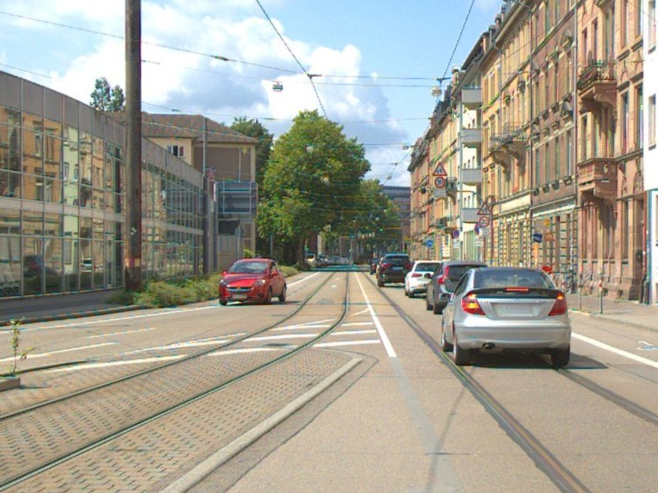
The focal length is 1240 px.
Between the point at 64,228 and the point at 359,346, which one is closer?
the point at 359,346

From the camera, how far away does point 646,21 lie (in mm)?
37367

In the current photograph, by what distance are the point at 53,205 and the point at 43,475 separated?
3688 cm

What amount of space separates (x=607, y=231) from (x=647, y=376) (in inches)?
1223

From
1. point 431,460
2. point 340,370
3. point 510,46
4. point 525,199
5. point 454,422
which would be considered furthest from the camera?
point 510,46

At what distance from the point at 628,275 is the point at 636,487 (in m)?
35.5

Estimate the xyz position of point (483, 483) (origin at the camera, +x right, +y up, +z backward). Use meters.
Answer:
(1.08, -1.58, -8.61)

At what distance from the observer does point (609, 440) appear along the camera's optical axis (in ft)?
34.9

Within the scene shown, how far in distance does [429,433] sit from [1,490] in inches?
160

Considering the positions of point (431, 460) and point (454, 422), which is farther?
point (454, 422)

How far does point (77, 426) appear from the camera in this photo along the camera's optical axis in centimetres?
1159

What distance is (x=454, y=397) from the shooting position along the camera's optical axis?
13943 mm

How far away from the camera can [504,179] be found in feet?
255

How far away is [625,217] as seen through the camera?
43787 millimetres

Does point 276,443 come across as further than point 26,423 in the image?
No

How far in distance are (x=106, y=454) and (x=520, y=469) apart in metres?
3.26

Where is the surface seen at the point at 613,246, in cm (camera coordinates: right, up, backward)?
(1063, -1, -4586)

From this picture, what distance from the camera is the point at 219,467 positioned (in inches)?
356

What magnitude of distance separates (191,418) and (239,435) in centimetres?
123

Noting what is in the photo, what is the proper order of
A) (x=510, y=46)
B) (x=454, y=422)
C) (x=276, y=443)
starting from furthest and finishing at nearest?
(x=510, y=46)
(x=454, y=422)
(x=276, y=443)

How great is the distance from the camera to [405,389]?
14.7 meters

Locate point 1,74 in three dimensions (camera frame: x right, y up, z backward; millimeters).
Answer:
(-10467, 5256, -40450)

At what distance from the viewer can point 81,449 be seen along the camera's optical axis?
10310 mm
